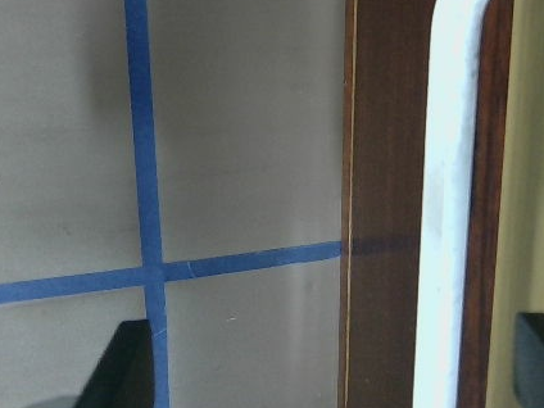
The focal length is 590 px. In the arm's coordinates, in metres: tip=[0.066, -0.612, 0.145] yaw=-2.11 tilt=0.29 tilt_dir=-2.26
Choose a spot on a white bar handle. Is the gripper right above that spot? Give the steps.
White bar handle: at (448, 190)
Spot straight below the gripper: (225, 188)
Offset right in the picture ≈ 0.033 m
Offset up in the picture ≈ 0.037 m
Picture right, in the arm's axes = (cos(yaw), sin(yaw)) = (cos(-2.11), sin(-2.11)) = (-0.513, -0.858)
Picture up, in the arm's axes = (-sin(yaw), cos(yaw)) = (0.858, -0.513)
Move = offset right × picture right + offset up × picture up = 0.033 × (-0.513, -0.858) + 0.037 × (0.858, -0.513) = (0.015, -0.047) m
New position = tip + move = (0.066, -0.612) + (0.015, -0.047) = (0.081, -0.659) m
Distance to move = √(0.015² + (-0.047)²) = 0.049 m
Lined up (within 0.02 m)? 0.049 ≥ 0.02, so no
